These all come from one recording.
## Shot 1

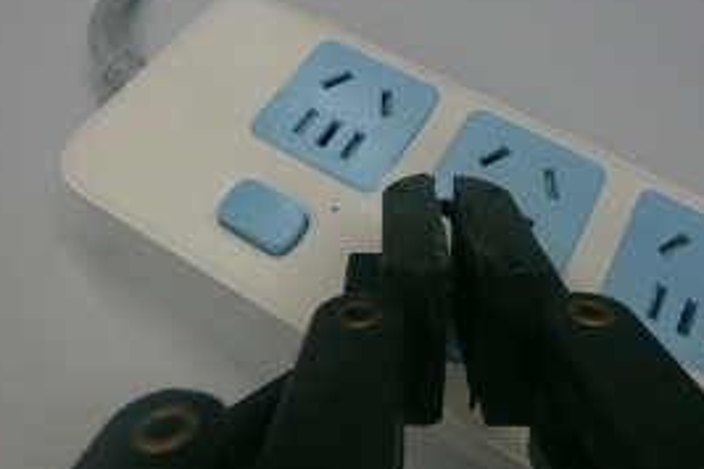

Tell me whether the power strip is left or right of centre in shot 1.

left

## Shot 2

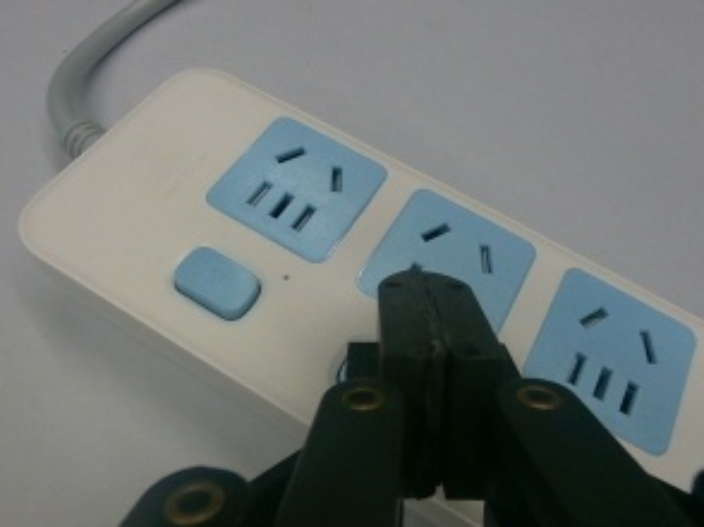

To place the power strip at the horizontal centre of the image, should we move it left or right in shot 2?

right

